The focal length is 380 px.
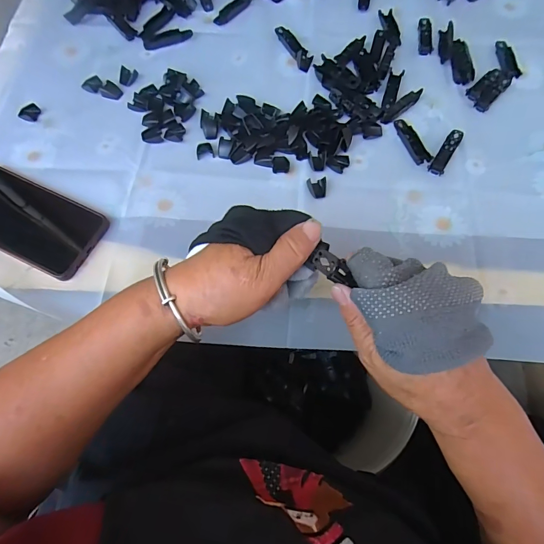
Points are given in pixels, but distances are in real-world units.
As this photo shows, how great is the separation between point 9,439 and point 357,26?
0.57m

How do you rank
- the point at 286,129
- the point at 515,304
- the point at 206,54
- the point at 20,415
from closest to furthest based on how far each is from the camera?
the point at 20,415
the point at 515,304
the point at 286,129
the point at 206,54

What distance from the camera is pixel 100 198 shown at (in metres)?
0.41

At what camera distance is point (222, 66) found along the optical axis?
1.581 ft

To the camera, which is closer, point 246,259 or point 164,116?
point 246,259

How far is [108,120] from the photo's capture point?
45.3 centimetres

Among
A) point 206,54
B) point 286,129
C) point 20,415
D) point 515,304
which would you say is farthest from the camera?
point 206,54

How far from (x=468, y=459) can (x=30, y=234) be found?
608 mm

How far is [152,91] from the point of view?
1.528 ft

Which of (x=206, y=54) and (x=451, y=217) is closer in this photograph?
(x=451, y=217)

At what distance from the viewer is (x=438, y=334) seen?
0.22 m

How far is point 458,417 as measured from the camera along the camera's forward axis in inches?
9.20

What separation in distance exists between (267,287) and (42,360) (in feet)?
0.49

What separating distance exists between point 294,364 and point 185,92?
48.4 cm

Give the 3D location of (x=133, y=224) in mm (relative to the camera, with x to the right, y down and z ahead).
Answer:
(-143, -49, 395)

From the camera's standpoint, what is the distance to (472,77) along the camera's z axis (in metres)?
0.46

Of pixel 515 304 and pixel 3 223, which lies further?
pixel 3 223

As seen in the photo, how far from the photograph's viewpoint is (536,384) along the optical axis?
2.553 feet

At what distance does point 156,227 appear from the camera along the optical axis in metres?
0.40

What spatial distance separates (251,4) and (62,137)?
0.31m

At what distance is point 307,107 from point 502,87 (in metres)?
0.24

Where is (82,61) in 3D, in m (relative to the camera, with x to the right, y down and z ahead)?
(-0.243, -0.271, 0.494)

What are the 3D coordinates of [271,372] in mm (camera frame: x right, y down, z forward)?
(-1, 184, 700)
